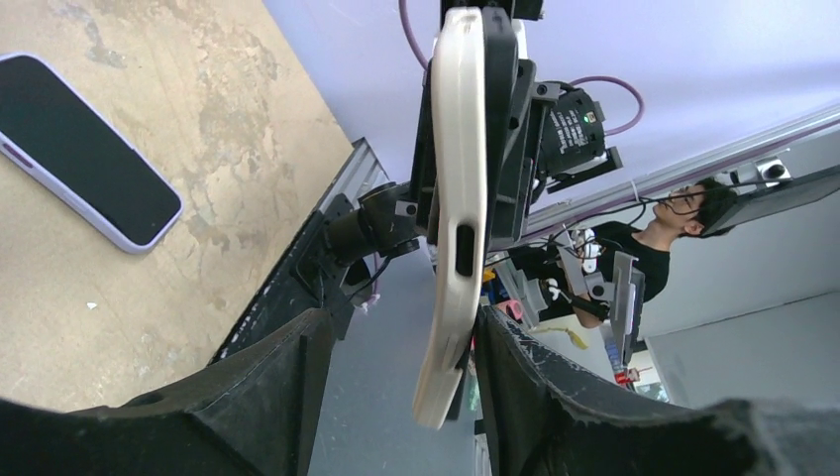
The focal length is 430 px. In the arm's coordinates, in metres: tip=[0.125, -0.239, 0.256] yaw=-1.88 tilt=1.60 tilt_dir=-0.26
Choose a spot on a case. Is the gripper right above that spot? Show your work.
Case: at (459, 149)
Going straight down, the gripper lands at: (11, 450)
Offset right in the image ≈ -0.047 m, ignoring height (the point only appears right of the landing spot because of the viewpoint)
Offset up in the image ≈ 0.004 m
Image right, in the arm's axes = (cos(yaw), sin(yaw)) = (cos(-1.88), sin(-1.88)) = (-0.304, -0.953)
Image up, in the arm's axes = (-sin(yaw), cos(yaw)) = (0.953, -0.304)
Move = offset right × image right + offset up × image up = -0.047 × (-0.304, -0.953) + 0.004 × (0.953, -0.304) = (0.018, 0.044) m
New position = tip + move = (0.125, -0.239) + (0.018, 0.044) = (0.143, -0.195) m
Distance to move = √(0.018² + 0.044²) = 0.048 m
Lined up (within 0.02 m)? 0.048 ≥ 0.02, so no
